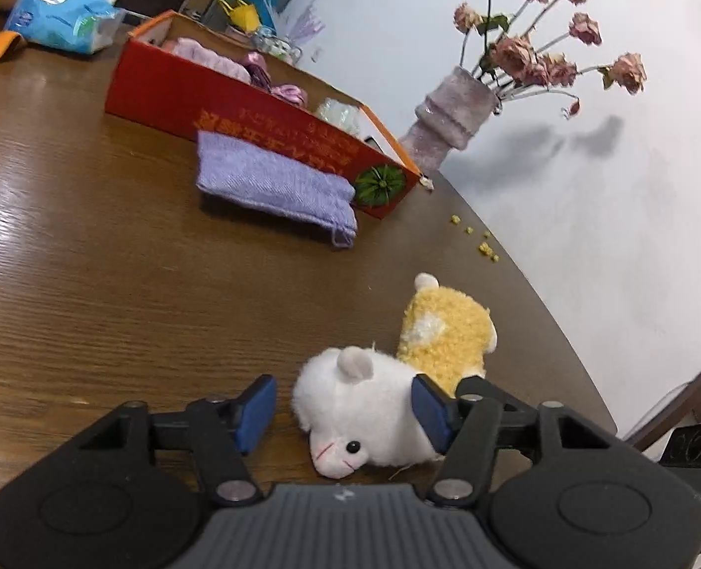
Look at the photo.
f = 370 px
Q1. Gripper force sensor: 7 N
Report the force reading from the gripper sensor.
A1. 7 N

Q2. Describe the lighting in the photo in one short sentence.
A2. The scene is lit well enough to see clearly, with a bright sheen on the left side of the table.

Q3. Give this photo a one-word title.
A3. Plushies

Q4. How much distance lies between the white plush animal @ <368, 412> and the yellow plush @ <442, 337>, point to point, in m?
A4. 0.068 m

Q5. Please verify whether the lens is less than 0.1 m from the yellow plush @ <442, 337>. (Y/N)
A5. N

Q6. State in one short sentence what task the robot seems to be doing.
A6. The gripper seems to be reaching for a soft toy on the table.

